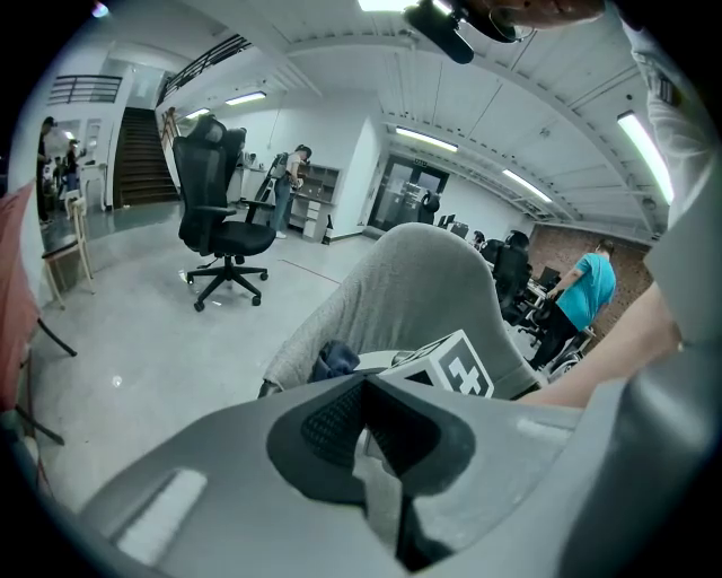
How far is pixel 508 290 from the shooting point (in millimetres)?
1222

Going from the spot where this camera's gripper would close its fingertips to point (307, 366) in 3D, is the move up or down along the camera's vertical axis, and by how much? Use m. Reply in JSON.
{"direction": "down", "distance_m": 0.030}

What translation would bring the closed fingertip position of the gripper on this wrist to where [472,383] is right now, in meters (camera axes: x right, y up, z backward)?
(0.082, -0.021, -0.004)

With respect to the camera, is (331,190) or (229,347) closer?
(229,347)

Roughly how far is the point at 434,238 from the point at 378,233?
14.471 ft

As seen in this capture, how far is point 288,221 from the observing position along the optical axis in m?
2.766

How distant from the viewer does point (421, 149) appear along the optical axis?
306.0cm

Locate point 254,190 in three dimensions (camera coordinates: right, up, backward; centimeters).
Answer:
(-200.8, 191.0, -260.8)

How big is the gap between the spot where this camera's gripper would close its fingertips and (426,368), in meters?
0.037

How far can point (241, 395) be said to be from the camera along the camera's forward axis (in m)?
0.552

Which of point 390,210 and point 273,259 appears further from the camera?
point 390,210

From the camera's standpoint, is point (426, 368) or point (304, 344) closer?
point (426, 368)

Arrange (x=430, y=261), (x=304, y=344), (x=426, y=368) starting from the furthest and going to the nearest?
1. (x=430, y=261)
2. (x=304, y=344)
3. (x=426, y=368)

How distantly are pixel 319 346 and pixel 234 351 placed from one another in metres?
0.800

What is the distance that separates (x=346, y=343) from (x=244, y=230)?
1070 millimetres

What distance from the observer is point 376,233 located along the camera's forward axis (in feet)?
14.624

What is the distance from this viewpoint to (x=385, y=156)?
359.6cm

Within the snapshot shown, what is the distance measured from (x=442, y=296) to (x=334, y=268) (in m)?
1.735

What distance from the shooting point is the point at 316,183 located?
249.0 centimetres

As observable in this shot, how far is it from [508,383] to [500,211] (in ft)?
16.085

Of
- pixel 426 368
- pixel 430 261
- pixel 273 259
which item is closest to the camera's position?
pixel 426 368

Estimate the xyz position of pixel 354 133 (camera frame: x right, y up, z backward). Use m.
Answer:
(-0.107, 2.506, -2.123)

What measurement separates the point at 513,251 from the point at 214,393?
7.073 feet

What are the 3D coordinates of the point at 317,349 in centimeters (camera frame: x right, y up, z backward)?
(-5.4, -7.1, -20.0)

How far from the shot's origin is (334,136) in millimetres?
2179

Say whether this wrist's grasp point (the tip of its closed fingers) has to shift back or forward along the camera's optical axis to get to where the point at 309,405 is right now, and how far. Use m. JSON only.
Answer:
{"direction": "back", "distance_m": 0.037}

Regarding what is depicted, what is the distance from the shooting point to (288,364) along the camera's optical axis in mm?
153
